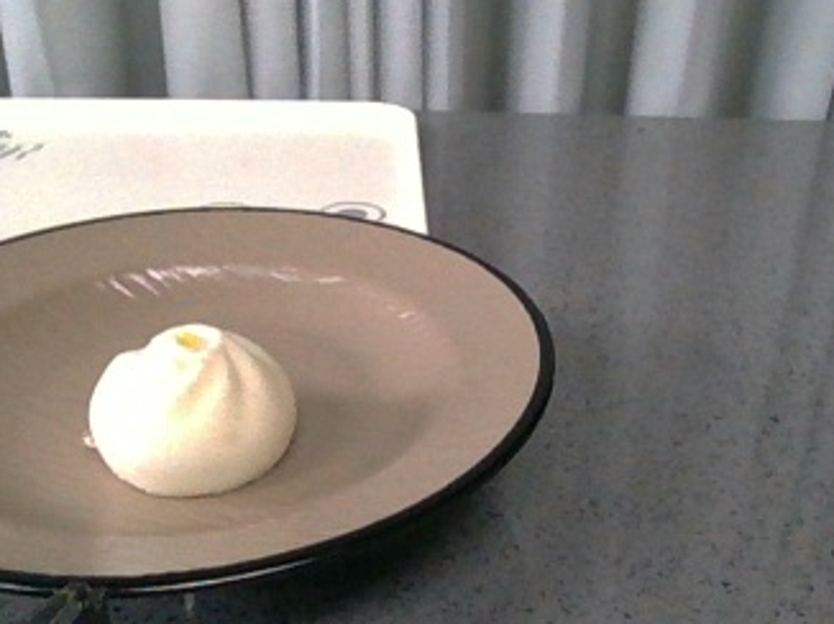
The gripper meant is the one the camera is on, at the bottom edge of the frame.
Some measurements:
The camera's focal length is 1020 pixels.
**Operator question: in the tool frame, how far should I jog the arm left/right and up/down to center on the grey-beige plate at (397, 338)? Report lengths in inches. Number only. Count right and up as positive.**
[-0.7, -3.6]

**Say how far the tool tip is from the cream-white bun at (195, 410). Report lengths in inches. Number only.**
7.3

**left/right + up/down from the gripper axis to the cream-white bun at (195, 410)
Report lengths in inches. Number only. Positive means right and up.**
[-2.7, -2.8]

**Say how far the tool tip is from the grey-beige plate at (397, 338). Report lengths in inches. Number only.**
10.0

